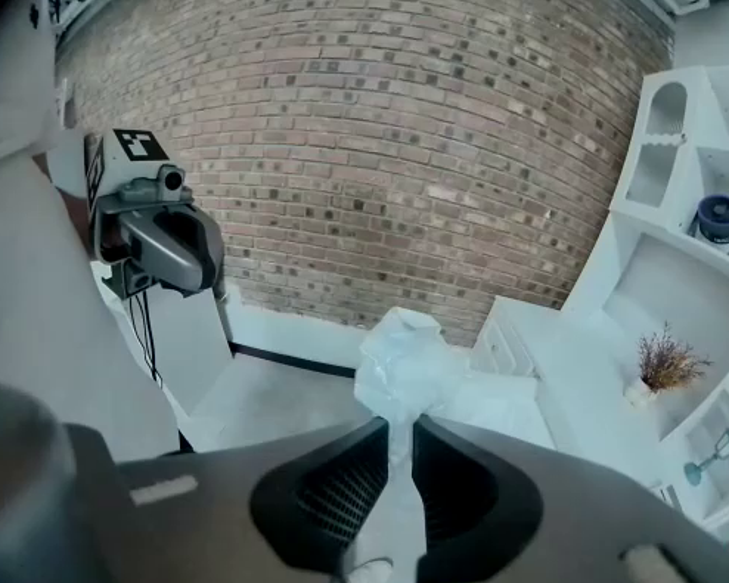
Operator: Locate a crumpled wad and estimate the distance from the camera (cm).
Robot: 408,357, 11 centimeters
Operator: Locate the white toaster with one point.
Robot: Can't see any white toaster
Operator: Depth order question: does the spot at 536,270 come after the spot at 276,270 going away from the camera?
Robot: Nope
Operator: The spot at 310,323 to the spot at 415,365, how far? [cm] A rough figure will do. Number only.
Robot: 119
